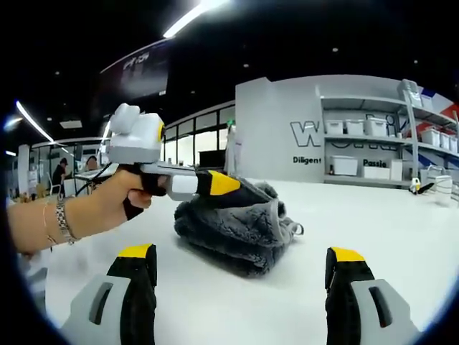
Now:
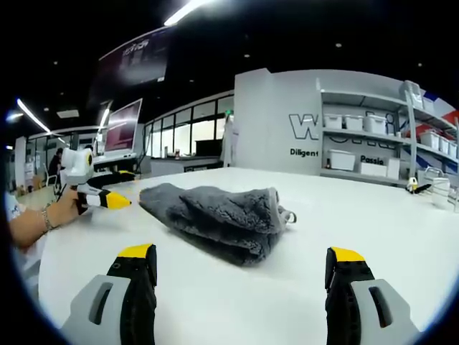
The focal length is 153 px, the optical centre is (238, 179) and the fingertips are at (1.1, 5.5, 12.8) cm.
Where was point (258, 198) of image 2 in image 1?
[259, 214]
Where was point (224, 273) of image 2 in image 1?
[228, 284]
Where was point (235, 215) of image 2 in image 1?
[238, 231]
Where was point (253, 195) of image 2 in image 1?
[255, 210]
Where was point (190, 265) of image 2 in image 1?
[197, 276]
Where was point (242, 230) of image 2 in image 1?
[247, 244]
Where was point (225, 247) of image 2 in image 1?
[231, 260]
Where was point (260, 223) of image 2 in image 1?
[263, 239]
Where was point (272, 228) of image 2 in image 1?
[276, 243]
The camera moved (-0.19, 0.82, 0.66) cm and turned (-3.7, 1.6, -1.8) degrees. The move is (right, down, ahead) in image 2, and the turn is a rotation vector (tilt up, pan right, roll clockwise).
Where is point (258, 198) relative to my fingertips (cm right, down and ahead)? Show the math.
Same point in image 1: (259, 214)
Lens distortion: small
Without the rotation = (259, 214) rotated by (3.7, -1.6, 1.8) degrees = (253, 204)
Disparity in y = 204 - 198 = 6 px, too small to triangulate
Depth by eye: about 16.6 cm
Right of the camera = (x - centre x) * depth / focal length = (258 - 238) * 16.6 / 153 = 2.2 cm
Down from the camera = (y - centre y) * depth / focal length = (198 - 179) * 16.6 / 153 = 2.1 cm
From the fingertips = (right, down, depth) - fingertips = (2.2, 2.1, 16.6) - (1.1, 5.5, 12.8) = (1.1, -3.4, 3.8) cm
If I closed now, would that point be between the fingertips? no
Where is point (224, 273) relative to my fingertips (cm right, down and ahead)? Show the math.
Same point in image 1: (228, 284)
Lens distortion: too large to triangulate
Depth by eye: about 15.0 cm
Right of the camera: about -1.7 cm
Down from the camera: about 10.7 cm
From the fingertips = (right, down, depth) - fingertips = (-1.7, 10.7, 15.0) - (1.1, 5.5, 12.8) = (-2.8, 5.2, 2.2) cm
If I closed now, would that point be between the fingertips? no
